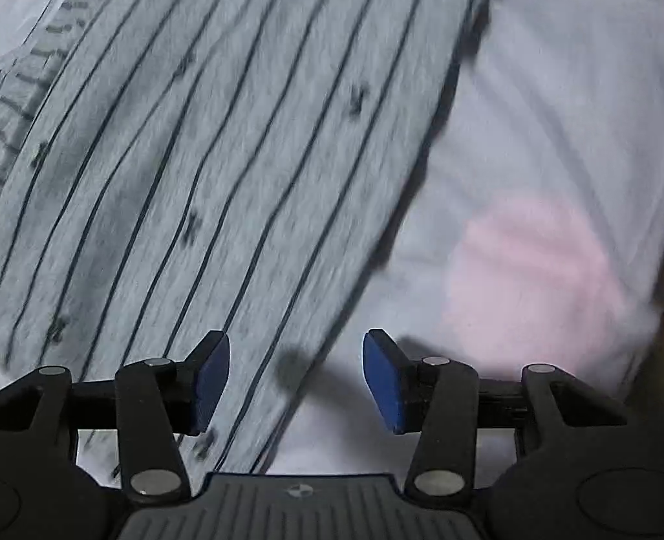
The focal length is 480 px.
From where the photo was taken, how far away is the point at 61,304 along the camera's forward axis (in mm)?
249

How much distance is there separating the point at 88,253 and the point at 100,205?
0.028 metres

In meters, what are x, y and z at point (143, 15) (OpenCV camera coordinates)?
(-0.126, -0.170, 0.275)

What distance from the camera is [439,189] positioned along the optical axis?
17.5cm

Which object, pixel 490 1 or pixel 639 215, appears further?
pixel 490 1

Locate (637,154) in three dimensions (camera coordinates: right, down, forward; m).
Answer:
(0.109, -0.038, 0.143)

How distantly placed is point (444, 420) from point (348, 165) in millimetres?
130

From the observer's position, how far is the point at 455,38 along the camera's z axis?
0.581 ft

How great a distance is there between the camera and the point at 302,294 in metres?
0.190

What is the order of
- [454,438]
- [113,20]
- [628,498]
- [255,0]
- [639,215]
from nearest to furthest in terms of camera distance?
[628,498], [454,438], [639,215], [255,0], [113,20]

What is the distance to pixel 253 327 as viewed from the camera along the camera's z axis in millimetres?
197

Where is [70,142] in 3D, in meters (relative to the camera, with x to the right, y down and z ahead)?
(-0.170, -0.080, 0.273)

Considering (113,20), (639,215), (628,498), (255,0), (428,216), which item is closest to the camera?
(628,498)

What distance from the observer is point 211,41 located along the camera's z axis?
0.243 metres

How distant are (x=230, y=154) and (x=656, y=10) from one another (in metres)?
0.205

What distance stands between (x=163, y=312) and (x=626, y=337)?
196mm

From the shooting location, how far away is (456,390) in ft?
0.306

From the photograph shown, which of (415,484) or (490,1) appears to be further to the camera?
(490,1)

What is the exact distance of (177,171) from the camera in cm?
23.3

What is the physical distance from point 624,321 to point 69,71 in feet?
1.172

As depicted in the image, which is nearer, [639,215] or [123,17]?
[639,215]

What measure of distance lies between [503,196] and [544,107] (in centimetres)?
3.9

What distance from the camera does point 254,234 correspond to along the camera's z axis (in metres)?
0.205
